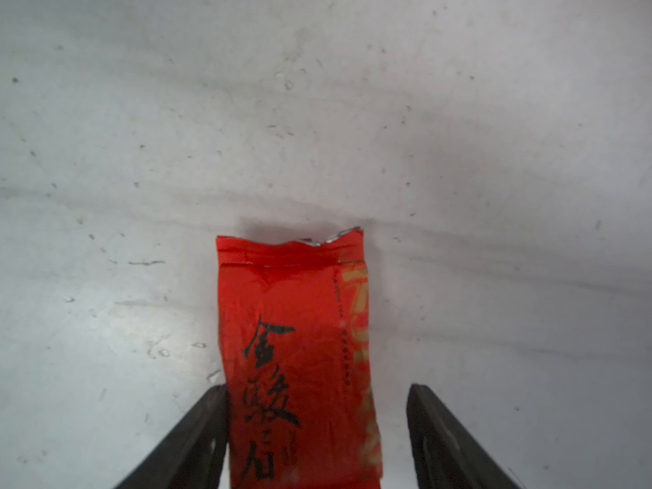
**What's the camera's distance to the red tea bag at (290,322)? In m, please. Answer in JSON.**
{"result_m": 0.087}

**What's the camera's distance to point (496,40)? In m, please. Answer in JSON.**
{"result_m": 0.127}

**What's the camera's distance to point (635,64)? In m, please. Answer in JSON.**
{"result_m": 0.139}

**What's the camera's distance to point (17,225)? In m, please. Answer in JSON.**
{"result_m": 0.096}

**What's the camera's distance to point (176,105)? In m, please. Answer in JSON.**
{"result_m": 0.104}

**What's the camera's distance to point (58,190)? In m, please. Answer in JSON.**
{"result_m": 0.098}

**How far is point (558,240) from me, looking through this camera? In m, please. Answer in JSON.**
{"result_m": 0.133}

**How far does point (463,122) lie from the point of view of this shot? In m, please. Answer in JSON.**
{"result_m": 0.124}

